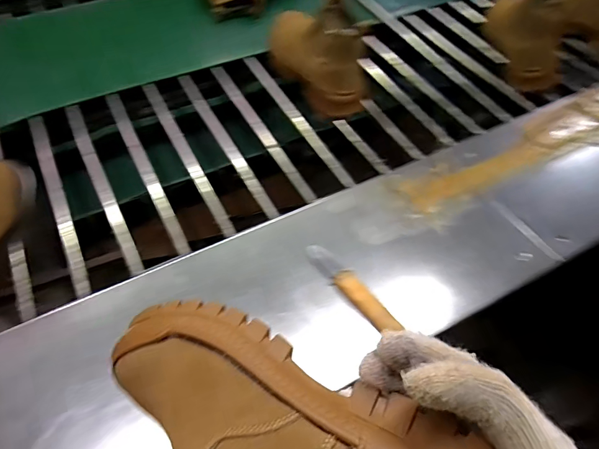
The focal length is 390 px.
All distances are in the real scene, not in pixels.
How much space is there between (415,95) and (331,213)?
15.74 inches

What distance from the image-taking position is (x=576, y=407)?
106.2 centimetres

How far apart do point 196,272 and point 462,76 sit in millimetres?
690

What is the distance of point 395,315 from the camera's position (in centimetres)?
45.9

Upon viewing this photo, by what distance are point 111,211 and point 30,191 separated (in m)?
0.113

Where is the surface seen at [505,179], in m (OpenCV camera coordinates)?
(0.321, -0.068, 0.648)

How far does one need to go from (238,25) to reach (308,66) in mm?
311

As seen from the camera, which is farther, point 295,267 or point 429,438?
point 295,267

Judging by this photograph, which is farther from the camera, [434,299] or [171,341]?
[434,299]

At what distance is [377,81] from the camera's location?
2.696 feet

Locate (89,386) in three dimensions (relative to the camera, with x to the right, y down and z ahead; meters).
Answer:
(-0.229, 0.177, 0.399)

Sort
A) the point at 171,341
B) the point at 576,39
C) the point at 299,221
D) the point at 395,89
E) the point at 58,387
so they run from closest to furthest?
the point at 171,341 < the point at 58,387 < the point at 299,221 < the point at 395,89 < the point at 576,39

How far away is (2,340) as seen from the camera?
0.403m

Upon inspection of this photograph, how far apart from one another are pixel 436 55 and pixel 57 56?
0.777 m

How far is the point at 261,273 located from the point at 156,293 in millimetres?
134

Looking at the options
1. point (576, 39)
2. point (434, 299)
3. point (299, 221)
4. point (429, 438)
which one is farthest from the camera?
point (576, 39)

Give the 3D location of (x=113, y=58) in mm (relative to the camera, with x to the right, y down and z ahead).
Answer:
(-379, -333, 809)

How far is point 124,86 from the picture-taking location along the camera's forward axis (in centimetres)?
81.1

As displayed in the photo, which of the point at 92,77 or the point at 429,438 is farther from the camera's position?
the point at 92,77

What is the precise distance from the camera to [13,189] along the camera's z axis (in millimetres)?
526

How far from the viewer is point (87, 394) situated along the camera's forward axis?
1.289 feet

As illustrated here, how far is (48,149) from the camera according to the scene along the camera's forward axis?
64.4 centimetres

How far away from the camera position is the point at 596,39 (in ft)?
3.049
